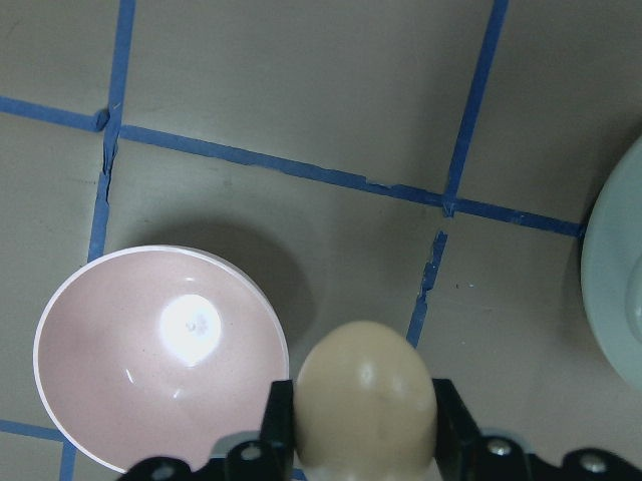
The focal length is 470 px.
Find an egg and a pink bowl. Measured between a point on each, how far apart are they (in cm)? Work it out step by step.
Egg: pixel (364, 393), depth ≈ 13.0 cm
Pink bowl: pixel (162, 350), depth ≈ 33.9 cm
Offset across the image ≈ 13.4 cm
Depth offset = 33.9 − 13.0 = 20.9 cm
Total distance = √(offset across the image² + depth offset²) = √(13.4² + 20.9²) = 24.8 cm
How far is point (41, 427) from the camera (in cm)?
35.5
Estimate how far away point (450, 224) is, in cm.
33.9
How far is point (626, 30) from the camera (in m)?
0.317
